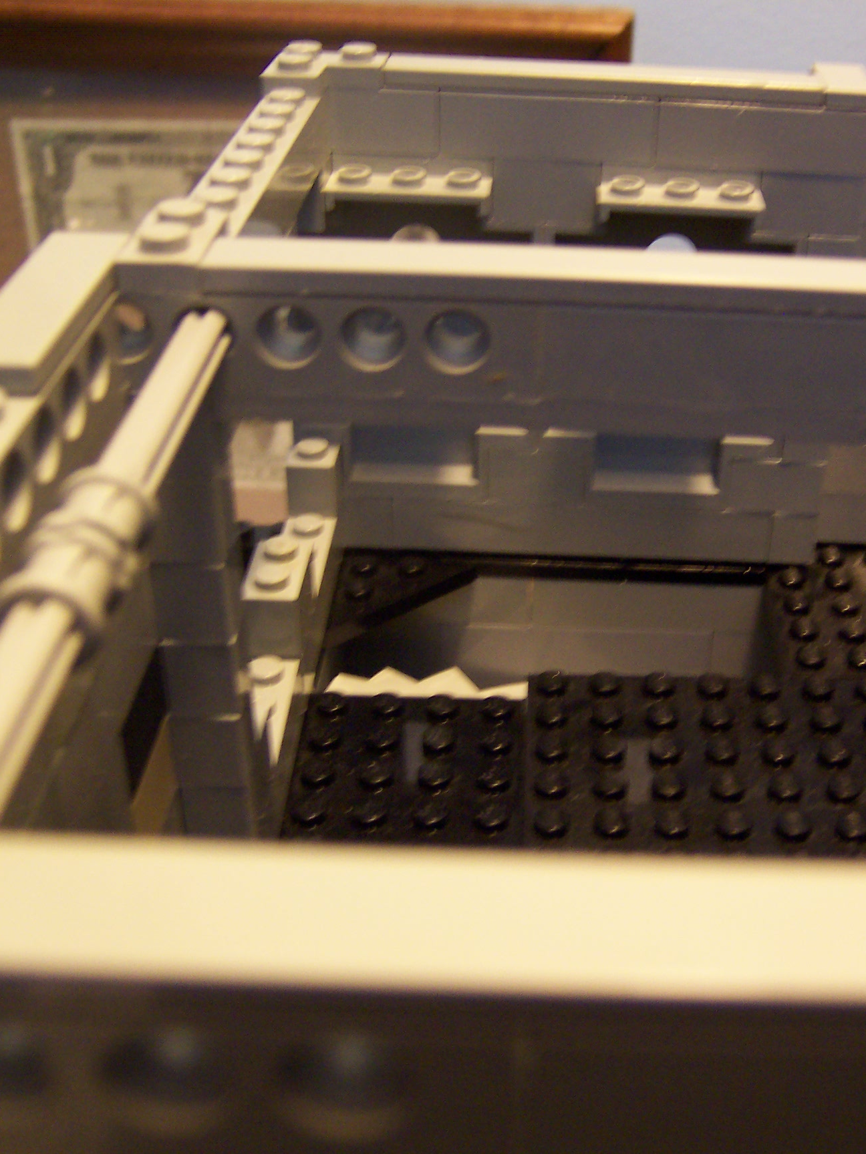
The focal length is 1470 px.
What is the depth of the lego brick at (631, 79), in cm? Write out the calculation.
Edge pixels: (384, 71), (825, 88)
Actual size ≈ 6.6 cm
Apparent size = √((825 − 384)² + (88 − 71)²) = 441 px
Distance from the camera = focal length × actual size ÷ apparent size = 1470 × 6.6 ÷ 441 = 22.0 cm
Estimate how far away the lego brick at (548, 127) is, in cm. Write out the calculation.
Edge pixels: (440, 124), (656, 131)
Actual size ≈ 3.2 cm
Apparent size = √((656 − 440)² + (131 − 124)²) = 216 px
Distance from the camera = focal length × actual size ÷ apparent size = 1470 × 3.2 ÷ 216 = 21.8 cm
